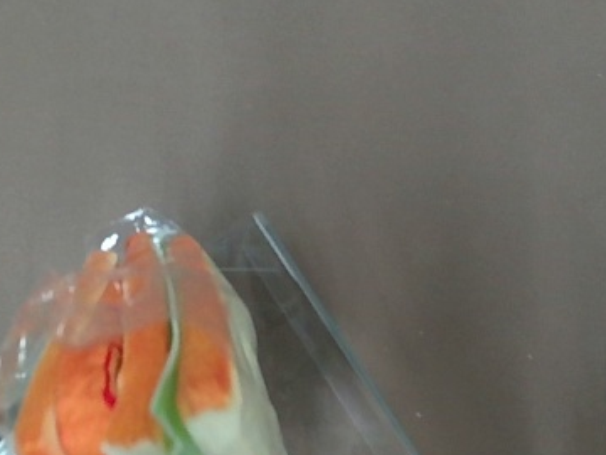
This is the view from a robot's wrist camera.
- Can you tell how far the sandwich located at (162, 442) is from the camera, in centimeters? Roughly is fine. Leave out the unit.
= 13
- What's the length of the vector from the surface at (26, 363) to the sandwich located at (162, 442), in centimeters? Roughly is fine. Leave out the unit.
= 5
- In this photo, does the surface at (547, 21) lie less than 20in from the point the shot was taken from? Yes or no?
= yes
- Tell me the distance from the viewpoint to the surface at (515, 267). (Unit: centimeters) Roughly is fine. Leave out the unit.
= 39
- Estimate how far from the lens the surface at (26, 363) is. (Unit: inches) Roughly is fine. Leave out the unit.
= 6
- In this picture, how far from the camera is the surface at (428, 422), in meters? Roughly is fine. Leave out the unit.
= 0.38
